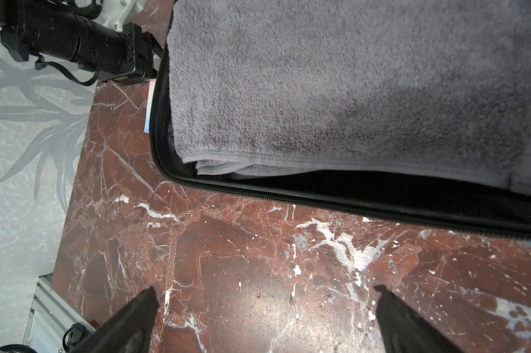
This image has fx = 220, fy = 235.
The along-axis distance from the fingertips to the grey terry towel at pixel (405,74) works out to 9 centimetres.
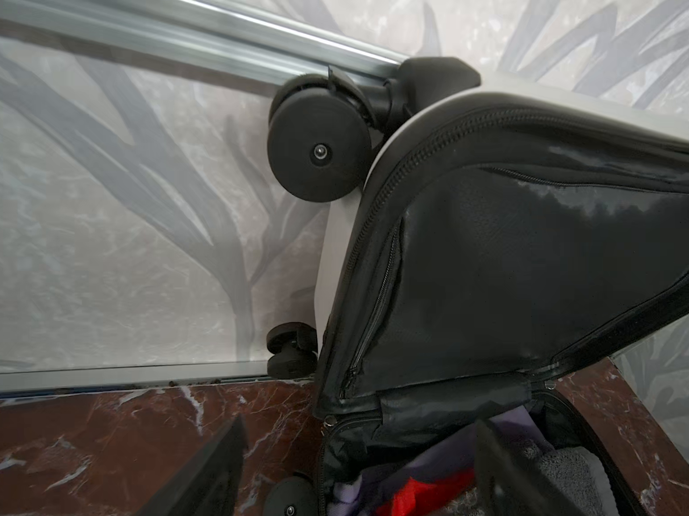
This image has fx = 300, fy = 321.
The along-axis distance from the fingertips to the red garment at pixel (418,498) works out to 12 centimetres.
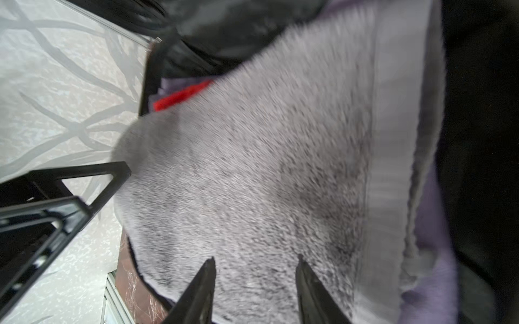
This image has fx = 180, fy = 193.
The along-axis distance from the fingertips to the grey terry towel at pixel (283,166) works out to 6 centimetres.
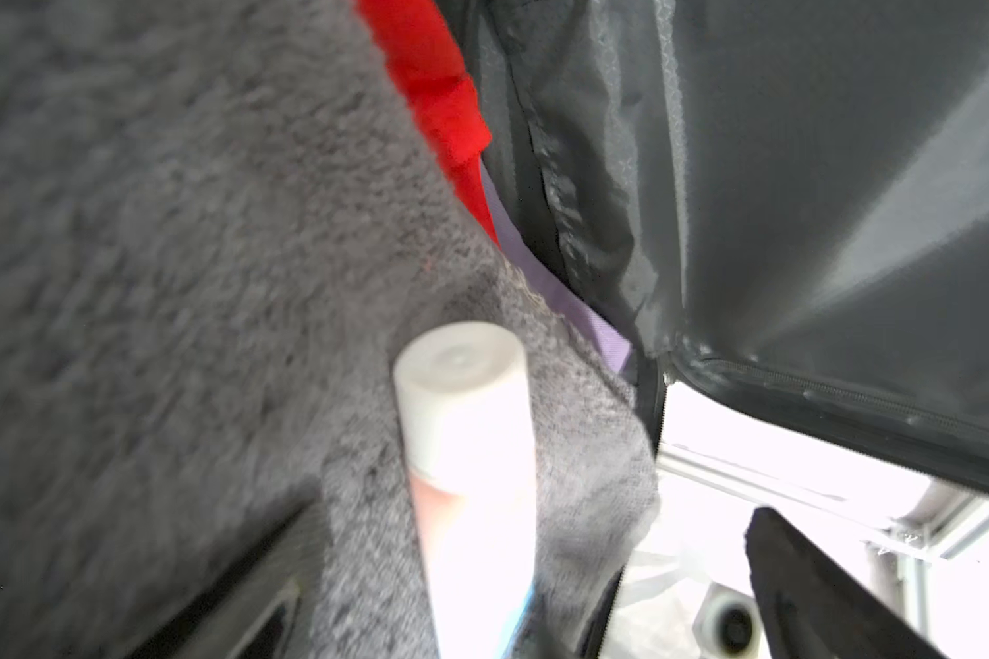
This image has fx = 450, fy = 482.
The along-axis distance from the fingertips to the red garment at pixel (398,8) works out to 4 centimetres.
